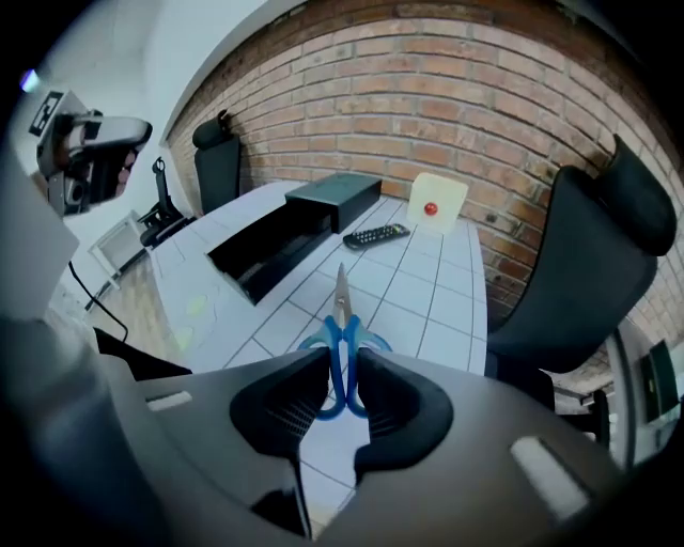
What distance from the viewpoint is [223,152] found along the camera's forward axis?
61.0 centimetres

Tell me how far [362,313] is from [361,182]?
345 millimetres

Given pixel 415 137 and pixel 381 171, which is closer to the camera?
pixel 415 137

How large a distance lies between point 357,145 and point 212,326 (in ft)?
1.880

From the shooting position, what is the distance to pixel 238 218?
41.4 cm

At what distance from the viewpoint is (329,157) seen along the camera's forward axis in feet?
1.629

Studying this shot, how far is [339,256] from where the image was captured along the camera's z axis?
284 millimetres

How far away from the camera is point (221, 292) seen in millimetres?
229

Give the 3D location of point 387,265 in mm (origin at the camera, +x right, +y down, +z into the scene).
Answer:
(78, -7, 268)

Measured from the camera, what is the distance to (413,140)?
1.119ft

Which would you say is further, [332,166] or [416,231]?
[332,166]

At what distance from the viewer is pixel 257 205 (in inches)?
18.53

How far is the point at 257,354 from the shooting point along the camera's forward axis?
166 mm

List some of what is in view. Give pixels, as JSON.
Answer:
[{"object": "scissors", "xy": [342, 305]}]

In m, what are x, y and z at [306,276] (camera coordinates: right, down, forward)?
(-0.057, 0.010, 0.253)

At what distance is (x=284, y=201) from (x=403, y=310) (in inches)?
18.56

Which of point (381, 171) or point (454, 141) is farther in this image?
point (381, 171)

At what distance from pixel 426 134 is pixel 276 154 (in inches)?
23.79
